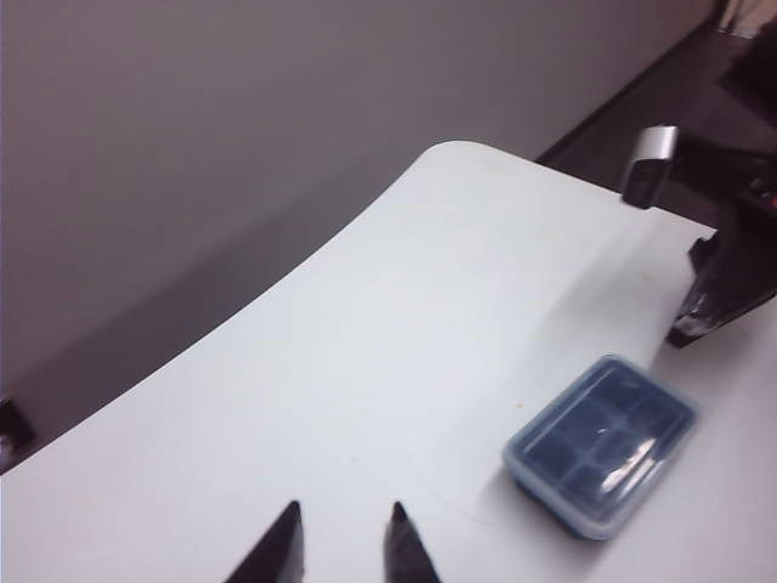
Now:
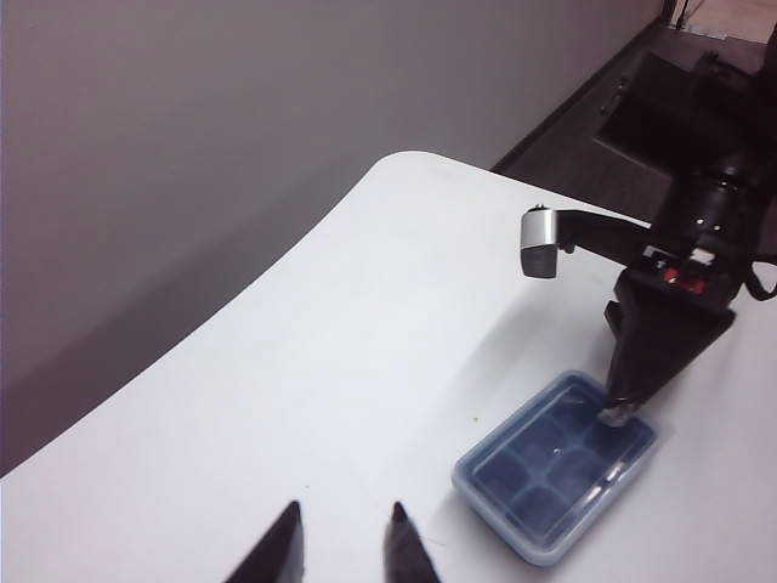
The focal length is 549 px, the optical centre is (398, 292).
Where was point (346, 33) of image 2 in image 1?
[393, 27]
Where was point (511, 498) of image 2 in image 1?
[562, 476]
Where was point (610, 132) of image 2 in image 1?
moved
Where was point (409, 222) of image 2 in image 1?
[456, 212]
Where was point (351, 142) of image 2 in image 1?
[393, 136]
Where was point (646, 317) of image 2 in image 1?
moved
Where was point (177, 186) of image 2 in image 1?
[227, 174]
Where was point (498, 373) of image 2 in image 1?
[545, 360]
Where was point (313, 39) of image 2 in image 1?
[361, 33]
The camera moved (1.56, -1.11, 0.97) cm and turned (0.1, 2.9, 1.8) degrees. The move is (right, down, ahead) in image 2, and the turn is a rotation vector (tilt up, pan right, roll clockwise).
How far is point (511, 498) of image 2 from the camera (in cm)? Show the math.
Match in image 1: (562, 476)
Lens distortion: small
With the camera's turn undone = (562, 476) rotated by (-0.1, -2.9, -1.8) degrees = (538, 470)
Shift in y = 470 - 498 = -28 px
Pixels from centre = 470 - 292 = 178 px
Depth = (focal length · move down - pixels from centre · move ahead) / shift = (549 · (-1.11) - 178 · 0.97) / (-28) = (-609.39 - 172.66) / (-28) = -782.05 / (-28) = 27.9 cm
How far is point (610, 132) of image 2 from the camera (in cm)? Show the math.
Match in image 1: it moved, so can't triangulate
Depth ≈ 32.9 cm
